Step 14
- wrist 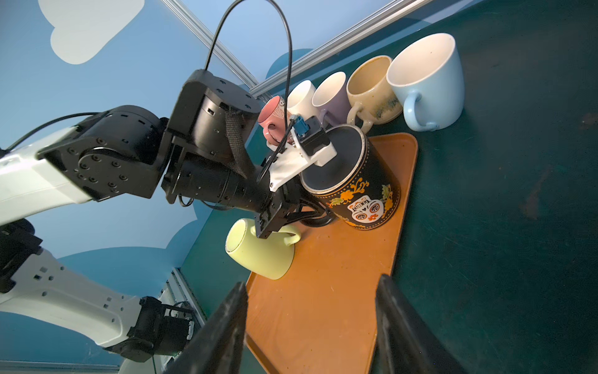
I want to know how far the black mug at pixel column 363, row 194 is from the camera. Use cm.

25.3 cm

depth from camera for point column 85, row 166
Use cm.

19.8 cm

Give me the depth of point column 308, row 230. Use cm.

39.3 cm

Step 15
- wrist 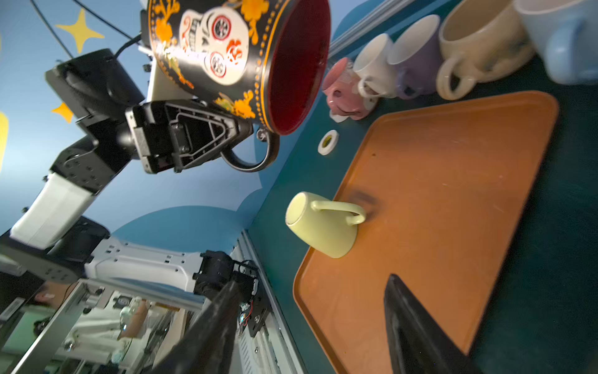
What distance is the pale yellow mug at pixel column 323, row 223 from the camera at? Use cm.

32.8 cm

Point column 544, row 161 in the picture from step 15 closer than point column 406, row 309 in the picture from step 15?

no

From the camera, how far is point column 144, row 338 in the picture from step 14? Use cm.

37.8 cm

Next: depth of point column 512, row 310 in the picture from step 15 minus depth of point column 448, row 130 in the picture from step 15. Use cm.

-12.9 cm

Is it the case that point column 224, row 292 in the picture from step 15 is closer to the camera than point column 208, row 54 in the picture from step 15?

yes

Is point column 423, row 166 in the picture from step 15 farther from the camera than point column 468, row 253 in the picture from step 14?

yes

